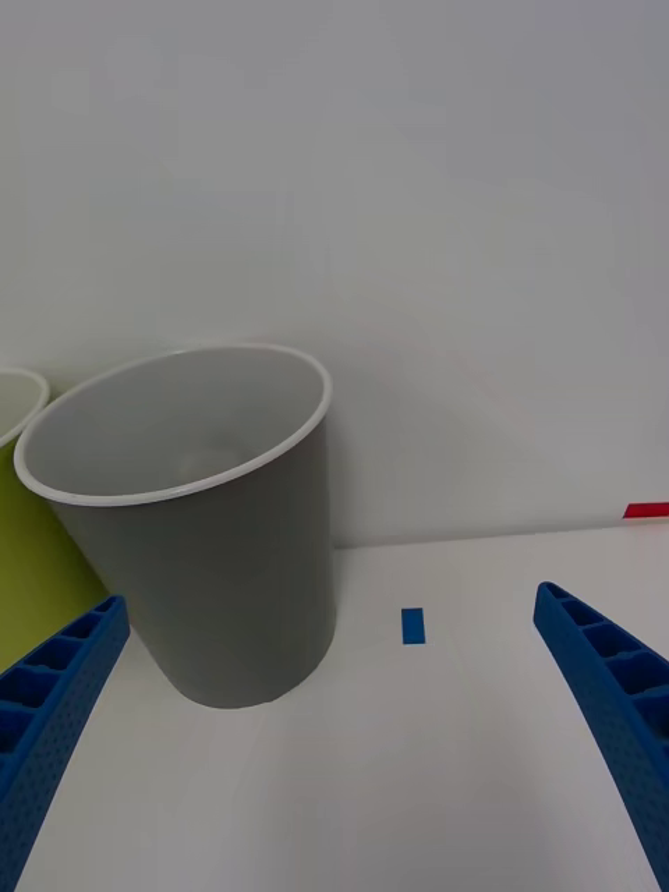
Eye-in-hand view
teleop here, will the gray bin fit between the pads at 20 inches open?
Yep.
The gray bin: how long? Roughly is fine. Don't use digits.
Ten inches.
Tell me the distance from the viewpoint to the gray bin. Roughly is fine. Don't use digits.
Twelve inches.
